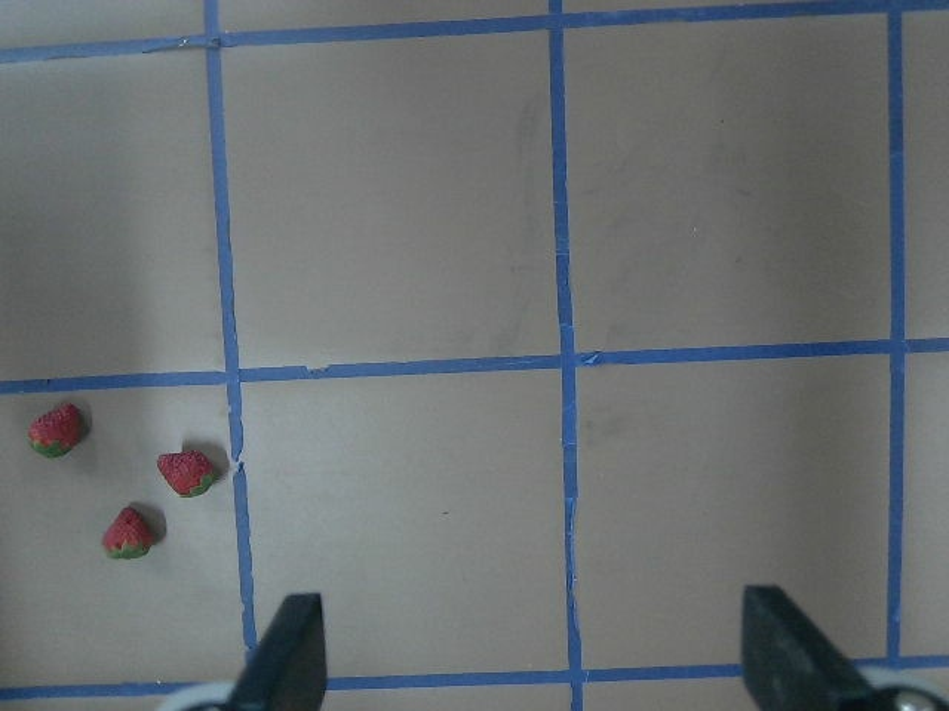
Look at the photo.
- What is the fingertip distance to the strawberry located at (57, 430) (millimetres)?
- 450 mm
